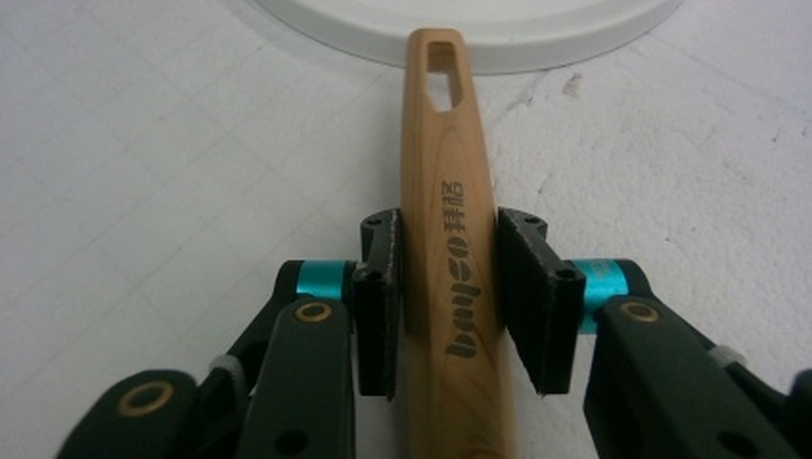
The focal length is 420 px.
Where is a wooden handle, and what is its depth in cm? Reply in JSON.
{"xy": [458, 371], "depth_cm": 7.3}
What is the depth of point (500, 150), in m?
0.127
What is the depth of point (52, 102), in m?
0.131
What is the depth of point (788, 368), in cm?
10.3
